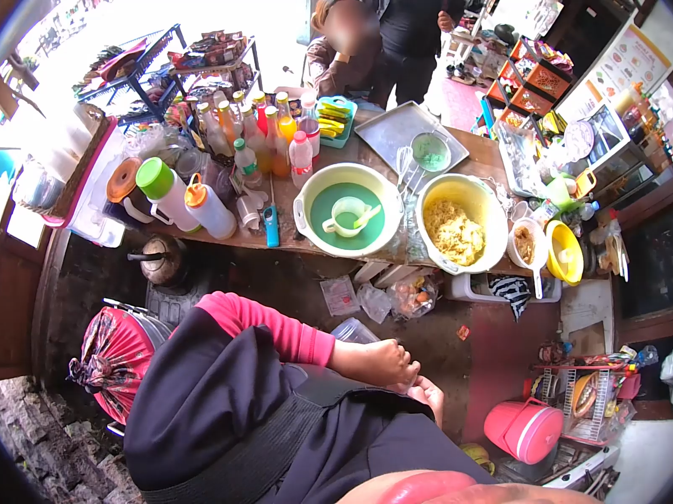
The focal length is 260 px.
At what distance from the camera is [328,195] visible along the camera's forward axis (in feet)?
2.45

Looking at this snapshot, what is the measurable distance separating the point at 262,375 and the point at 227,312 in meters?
0.12

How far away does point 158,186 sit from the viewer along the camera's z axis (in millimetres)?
501

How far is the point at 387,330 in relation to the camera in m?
1.38

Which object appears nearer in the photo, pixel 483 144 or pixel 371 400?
pixel 371 400

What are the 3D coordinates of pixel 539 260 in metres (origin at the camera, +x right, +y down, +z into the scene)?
(0.688, 0.037, 0.683)

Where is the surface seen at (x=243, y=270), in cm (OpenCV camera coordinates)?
(-50.3, 10.4, 134.1)

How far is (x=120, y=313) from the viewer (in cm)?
54.7

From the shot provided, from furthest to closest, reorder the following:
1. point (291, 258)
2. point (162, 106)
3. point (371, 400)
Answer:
point (291, 258) > point (162, 106) > point (371, 400)

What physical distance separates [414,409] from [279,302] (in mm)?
1189

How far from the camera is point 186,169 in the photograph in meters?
0.65

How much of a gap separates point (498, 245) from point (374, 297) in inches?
31.94

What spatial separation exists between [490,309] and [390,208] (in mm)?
1163

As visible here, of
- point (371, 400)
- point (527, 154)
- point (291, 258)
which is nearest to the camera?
point (371, 400)

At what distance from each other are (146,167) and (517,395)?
2.15 m

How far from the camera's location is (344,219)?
0.70 metres

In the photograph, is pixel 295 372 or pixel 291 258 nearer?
pixel 295 372

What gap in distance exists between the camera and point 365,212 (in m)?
0.65

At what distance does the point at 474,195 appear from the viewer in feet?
2.44

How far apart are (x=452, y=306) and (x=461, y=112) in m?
1.60

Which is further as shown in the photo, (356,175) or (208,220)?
(356,175)

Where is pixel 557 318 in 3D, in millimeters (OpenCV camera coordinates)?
(1728, 550, 1444)

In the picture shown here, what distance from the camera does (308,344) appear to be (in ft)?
1.08
